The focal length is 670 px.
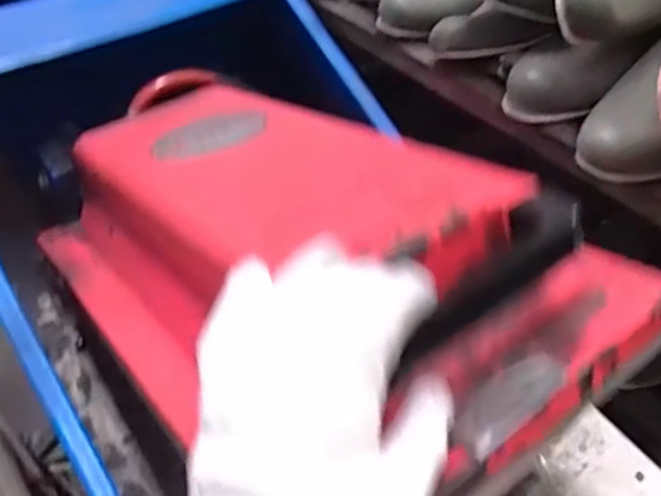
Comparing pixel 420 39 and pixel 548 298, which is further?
pixel 420 39

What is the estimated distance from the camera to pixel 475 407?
14.18 inches

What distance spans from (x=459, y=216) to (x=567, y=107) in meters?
0.271

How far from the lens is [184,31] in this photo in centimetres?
88.2

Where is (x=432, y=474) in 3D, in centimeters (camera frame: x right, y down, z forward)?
(4.3, 9.5, 28.7)

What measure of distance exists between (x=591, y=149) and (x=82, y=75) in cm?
61.7

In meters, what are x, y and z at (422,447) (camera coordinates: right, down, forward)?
(0.039, 0.084, 0.290)

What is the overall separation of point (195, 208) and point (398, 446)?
234mm

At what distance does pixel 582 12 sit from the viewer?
0.504m

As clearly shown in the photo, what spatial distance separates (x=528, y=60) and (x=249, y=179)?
281 millimetres

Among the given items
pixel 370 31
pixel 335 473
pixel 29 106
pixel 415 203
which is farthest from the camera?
pixel 29 106

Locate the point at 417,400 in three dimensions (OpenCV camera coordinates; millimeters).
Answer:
(39, 67, 301)

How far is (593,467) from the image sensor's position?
23.31 inches

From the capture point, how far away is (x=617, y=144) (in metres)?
0.531

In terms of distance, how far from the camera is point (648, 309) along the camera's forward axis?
40.3 cm

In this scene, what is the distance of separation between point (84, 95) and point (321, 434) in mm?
699

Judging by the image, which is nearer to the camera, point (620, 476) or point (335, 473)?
point (335, 473)

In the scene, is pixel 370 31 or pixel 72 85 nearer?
pixel 370 31

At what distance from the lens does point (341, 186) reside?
41.5cm

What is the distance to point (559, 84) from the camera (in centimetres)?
56.4

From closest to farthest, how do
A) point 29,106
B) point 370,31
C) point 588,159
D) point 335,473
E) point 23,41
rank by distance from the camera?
point 335,473 → point 588,159 → point 23,41 → point 370,31 → point 29,106

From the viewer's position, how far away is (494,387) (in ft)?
1.214

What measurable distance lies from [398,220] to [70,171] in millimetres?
443
